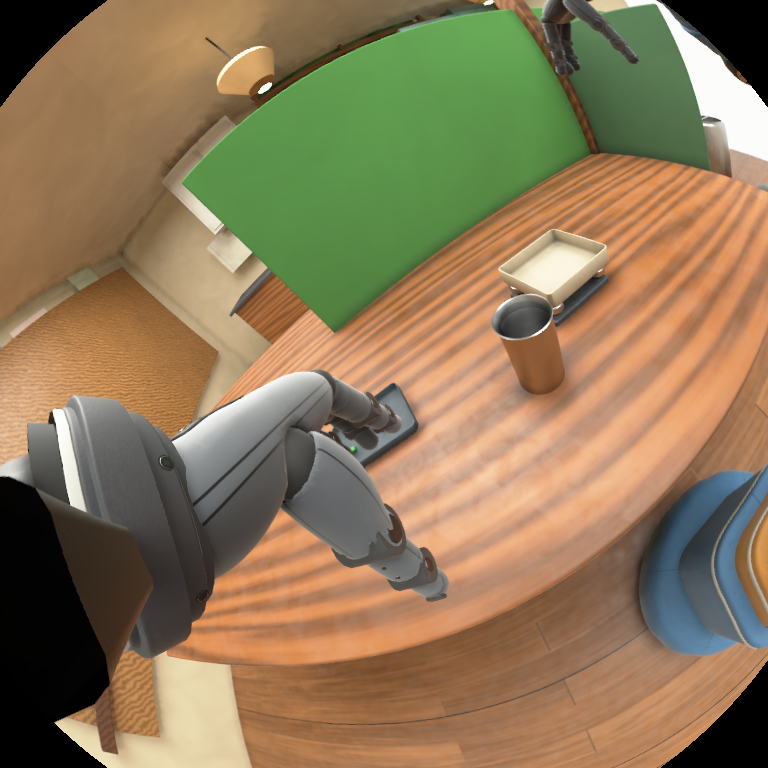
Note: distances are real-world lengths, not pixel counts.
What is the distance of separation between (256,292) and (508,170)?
2.391m

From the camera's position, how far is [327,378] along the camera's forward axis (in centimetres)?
13.7

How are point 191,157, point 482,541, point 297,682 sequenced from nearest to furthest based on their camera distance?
point 482,541 → point 297,682 → point 191,157

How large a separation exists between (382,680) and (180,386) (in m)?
2.952

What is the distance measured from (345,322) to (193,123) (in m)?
3.040

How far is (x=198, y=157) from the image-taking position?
1.858m

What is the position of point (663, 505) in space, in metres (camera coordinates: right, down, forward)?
(0.943, 0.410, 0.564)

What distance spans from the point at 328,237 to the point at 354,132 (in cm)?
28.6

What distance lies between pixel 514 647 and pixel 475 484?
0.885 m

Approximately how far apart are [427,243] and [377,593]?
30.91 inches

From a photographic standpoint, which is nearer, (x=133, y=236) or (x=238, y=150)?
(x=238, y=150)

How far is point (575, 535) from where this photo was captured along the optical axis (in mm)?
210

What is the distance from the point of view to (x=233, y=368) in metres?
3.607

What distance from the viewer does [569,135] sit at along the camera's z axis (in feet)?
1.798

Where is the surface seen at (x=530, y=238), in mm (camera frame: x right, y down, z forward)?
(327, -325, 521)

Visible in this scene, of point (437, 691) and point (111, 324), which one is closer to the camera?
point (437, 691)

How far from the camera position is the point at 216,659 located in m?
0.325

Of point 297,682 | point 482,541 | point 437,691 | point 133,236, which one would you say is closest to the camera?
point 482,541

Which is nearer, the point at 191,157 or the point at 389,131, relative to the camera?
the point at 389,131

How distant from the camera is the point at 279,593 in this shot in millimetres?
370

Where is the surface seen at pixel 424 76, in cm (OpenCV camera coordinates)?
(10.3, -78.5, 41.5)

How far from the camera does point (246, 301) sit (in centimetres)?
242.7

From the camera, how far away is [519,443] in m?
0.310
